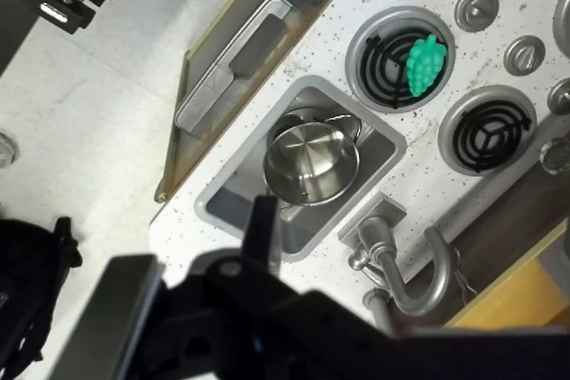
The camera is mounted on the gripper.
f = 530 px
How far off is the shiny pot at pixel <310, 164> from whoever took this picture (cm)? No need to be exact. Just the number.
72
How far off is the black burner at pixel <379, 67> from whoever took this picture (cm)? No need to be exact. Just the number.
63
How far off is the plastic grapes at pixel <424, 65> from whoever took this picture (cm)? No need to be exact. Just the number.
63
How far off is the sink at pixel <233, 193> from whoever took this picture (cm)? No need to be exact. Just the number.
72
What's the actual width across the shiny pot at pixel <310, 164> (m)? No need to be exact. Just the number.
0.13
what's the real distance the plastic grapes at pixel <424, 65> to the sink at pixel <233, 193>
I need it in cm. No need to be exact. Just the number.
30
